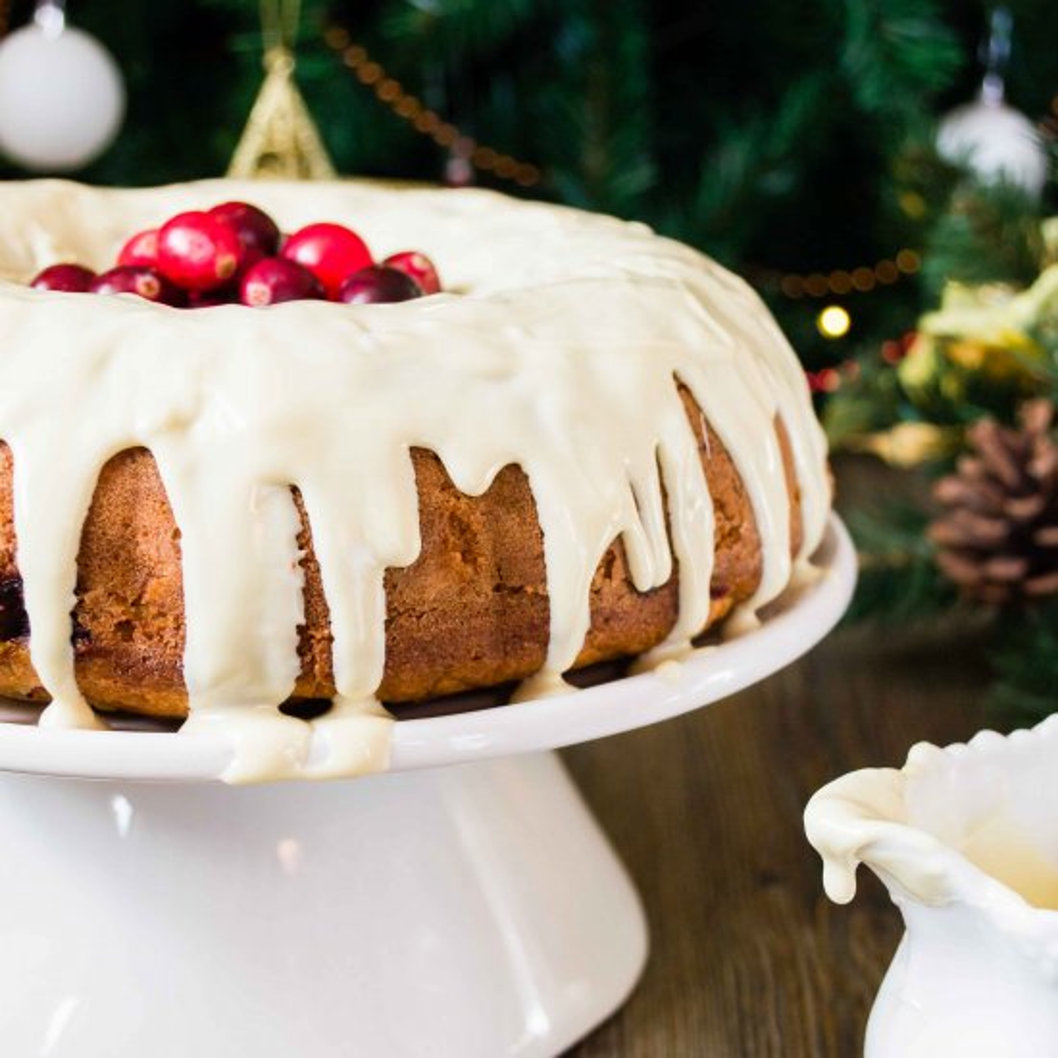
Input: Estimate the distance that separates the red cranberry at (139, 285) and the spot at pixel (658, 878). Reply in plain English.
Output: Best guess: 18.0 cm.
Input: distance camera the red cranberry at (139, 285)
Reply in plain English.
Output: The depth is 48.9 cm.
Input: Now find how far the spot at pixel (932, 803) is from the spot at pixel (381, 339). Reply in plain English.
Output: Somewhere around 12.4 cm.
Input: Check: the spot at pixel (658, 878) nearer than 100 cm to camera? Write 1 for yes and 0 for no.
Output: 1
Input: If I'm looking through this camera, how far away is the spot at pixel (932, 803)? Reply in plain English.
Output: Roughly 40.9 cm.
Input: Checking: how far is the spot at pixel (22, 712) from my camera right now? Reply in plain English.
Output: The depth is 44.3 cm.
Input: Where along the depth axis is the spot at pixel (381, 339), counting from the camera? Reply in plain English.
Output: Estimated at 43.5 cm.
